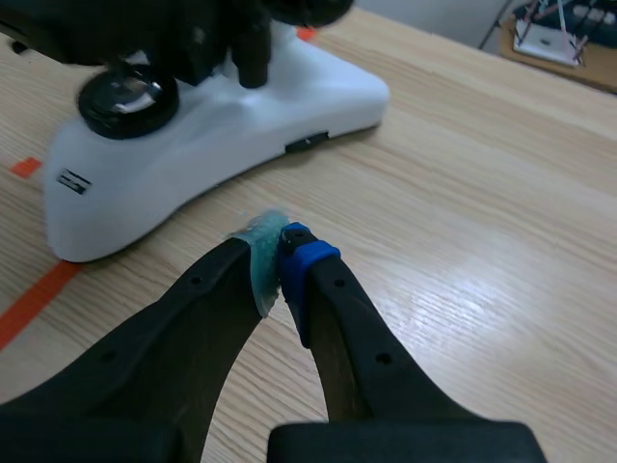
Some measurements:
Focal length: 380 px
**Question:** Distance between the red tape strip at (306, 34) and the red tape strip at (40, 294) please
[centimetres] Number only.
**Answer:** 37.5

